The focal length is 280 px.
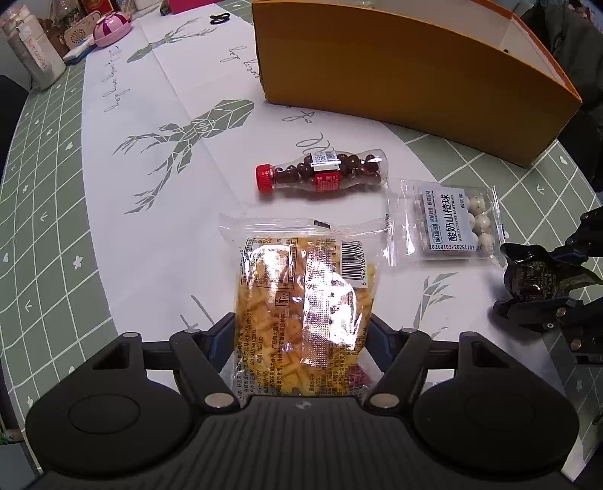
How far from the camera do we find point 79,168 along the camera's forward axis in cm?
23.9

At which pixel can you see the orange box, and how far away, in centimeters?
(414, 71), 17.8 centimeters

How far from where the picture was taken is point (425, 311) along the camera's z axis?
184 mm

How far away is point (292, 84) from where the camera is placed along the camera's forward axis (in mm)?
222

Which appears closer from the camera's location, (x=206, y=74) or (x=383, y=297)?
(x=383, y=297)

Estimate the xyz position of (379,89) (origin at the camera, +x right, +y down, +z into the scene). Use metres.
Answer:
(0.066, -0.139, 0.207)

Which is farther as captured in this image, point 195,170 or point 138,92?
point 138,92

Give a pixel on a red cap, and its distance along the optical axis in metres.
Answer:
(265, 179), 0.197 metres

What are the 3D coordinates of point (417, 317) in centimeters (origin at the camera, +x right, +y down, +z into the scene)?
(8.0, 4.6, 18.2)

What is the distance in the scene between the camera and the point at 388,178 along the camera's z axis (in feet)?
0.719

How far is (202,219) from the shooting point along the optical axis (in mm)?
211

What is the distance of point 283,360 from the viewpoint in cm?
12.6

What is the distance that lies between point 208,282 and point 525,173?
12.86 inches

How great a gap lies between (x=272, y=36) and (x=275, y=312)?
0.673 ft

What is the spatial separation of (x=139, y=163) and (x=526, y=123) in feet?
1.219

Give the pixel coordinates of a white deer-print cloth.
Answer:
(181, 132)

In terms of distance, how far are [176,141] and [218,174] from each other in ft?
0.227

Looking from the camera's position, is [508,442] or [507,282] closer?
[508,442]

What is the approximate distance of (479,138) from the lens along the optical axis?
217 millimetres

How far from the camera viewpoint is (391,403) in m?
0.058

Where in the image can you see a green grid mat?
(38, 188)
